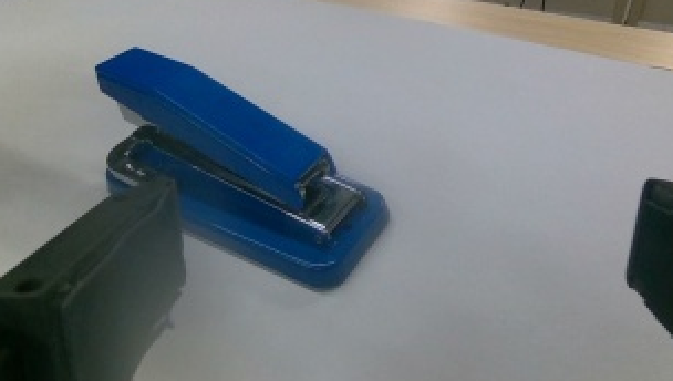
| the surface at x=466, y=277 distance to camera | 0.178 m. |
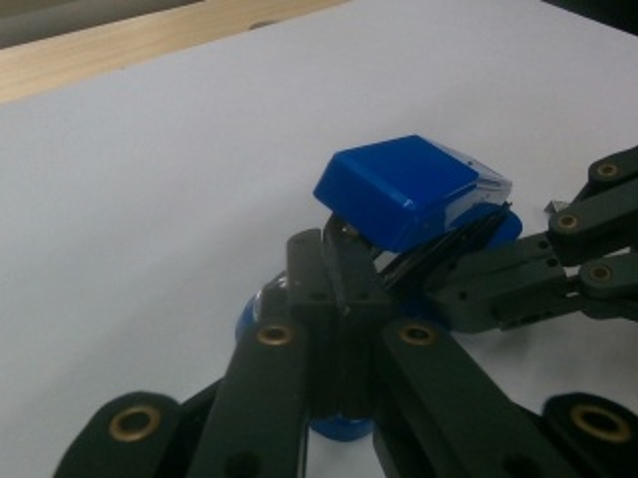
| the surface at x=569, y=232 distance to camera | 0.138 m. |
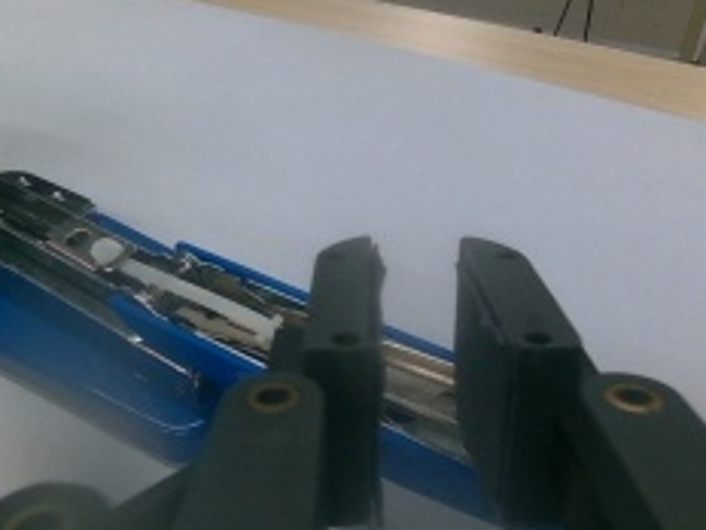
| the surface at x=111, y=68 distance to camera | 0.320 m. |
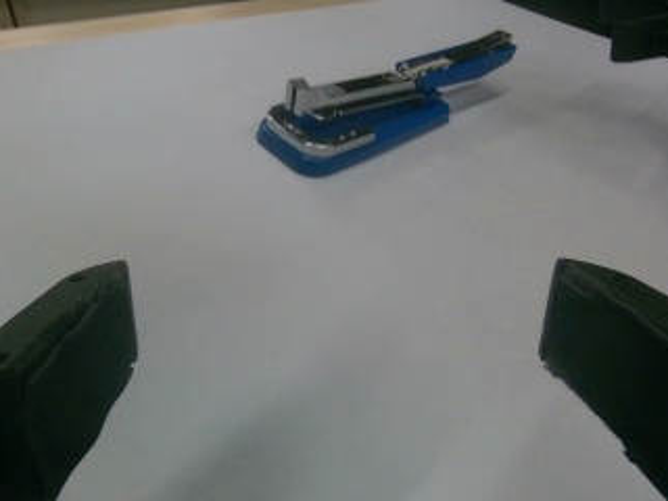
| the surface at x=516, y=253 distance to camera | 0.232 m. |
